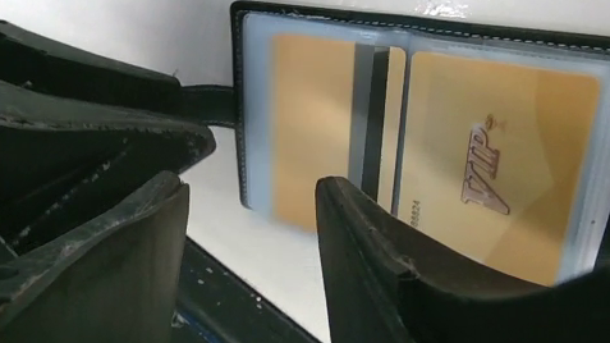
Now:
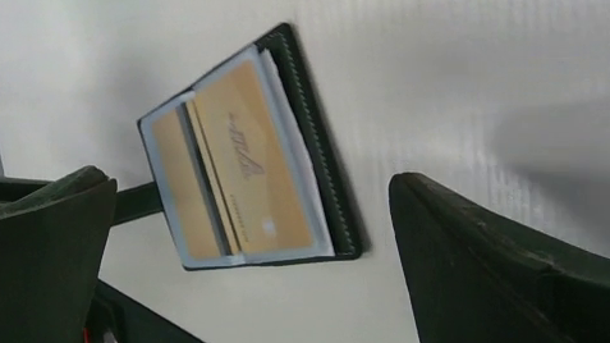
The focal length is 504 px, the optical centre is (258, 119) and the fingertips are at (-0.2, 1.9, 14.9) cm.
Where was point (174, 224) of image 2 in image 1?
[255, 159]
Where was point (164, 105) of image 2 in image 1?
[322, 19]
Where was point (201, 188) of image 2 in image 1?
[353, 156]
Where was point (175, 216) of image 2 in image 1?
[264, 155]
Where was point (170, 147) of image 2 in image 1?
[302, 75]
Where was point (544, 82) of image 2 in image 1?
out of view
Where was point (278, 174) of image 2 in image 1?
[539, 236]
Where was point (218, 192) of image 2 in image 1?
[389, 179]
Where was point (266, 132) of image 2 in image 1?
[558, 181]
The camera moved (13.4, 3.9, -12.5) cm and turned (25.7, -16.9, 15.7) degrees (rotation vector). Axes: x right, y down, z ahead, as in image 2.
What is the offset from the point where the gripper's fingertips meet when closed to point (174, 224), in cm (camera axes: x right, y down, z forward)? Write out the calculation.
Match in image 1: (255, 159)
Lens distortion: small
Corrected for the turn = (255, 159) rotated by (-25.7, 16.9, -15.7) degrees = (470, 396)
Shift in x = 470 − 174 = 296 px
Pixels from centre = 470 − 258 = 212 px
Depth = (focal length × move right − pixels from centre × move ahead) ÷ shift = (504 × 13.4 − 212 × (-12.5)) ÷ 296 = (6753.6 − (-2650)) ÷ 296 = 9403.6 ÷ 296 = 31.8 cm
Right of the camera = (x − centre x) × depth ÷ focal length = (174 − 258) × 31.8 ÷ 504 = -5.3 cm
Down from the camera = (y − centre y) × depth ÷ focal length = (224 − 119) × 31.8 ÷ 504 = 6.6 cm
From the fingertips = (right, down, depth) − fingertips = (-5.3, 6.6, 31.8) − (-0.2, 1.9, 14.9) = (-5.1, 4.7, 16.9) cm
Is that point where the fingertips would close? no
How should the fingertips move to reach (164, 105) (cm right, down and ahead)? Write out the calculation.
Match in image 1: (322, 19)
Lens distortion: small
Corrected for the turn = (322, 19) rotated by (-25.7, 16.9, -15.7) degrees = (485, 212)
Shift in x = 485 − 164 = 321 px
Pixels from centre = 485 − 258 = 227 px
Depth = (focal length × move right − pixels from centre × move ahead) ÷ shift = (504 × 13.4 − 227 × (-12.5)) ÷ 321 = (6753.6 − (-2837.5)) ÷ 321 = 9591.1 ÷ 321 = 29.9 cm
Right of the camera = (x − centre x) × depth ÷ focal length = (164 − 258) × 29.9 ÷ 504 = -5.6 cm
Down from the camera = (y − centre y) × depth ÷ focal length = (105 − 119) × 29.9 ÷ 504 = -0.8 cm
From the fingertips = (right, down, depth) − fingertips = (-5.6, -0.8, 29.9) − (-0.2, 1.9, 14.9) = (-5.4, -2.7, 15.0) cm
Is that point where the fingertips would close? no
